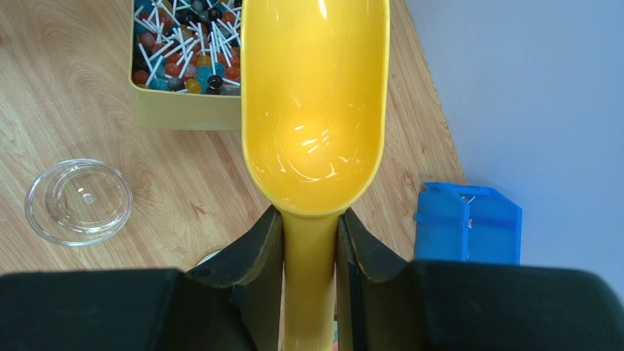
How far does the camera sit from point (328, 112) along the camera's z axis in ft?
0.420

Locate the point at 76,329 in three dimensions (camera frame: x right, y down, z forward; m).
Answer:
(-0.023, 0.015, 0.030)

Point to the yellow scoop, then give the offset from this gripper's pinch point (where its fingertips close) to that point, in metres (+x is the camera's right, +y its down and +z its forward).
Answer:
(315, 109), offset (0.004, -0.043, -0.022)

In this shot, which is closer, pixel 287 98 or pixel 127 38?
pixel 287 98

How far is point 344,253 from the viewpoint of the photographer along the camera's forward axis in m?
0.087

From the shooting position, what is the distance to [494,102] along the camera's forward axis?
0.545 meters

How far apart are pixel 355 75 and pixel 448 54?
0.538 meters

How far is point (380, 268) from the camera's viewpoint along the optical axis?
75 millimetres

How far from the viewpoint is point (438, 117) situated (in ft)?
2.051

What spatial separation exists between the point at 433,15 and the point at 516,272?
0.634m

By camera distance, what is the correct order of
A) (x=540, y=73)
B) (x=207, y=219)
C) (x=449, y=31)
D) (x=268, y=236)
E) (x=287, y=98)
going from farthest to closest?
(x=449, y=31) → (x=540, y=73) → (x=207, y=219) → (x=287, y=98) → (x=268, y=236)

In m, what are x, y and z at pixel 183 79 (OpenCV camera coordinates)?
(-0.141, -0.107, 0.354)

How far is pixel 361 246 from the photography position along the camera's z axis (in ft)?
0.300

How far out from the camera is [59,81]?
33.3 cm

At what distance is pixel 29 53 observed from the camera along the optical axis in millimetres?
321

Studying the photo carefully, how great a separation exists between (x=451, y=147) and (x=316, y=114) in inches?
23.38

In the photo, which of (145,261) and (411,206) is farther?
(411,206)

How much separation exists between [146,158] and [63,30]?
158 millimetres
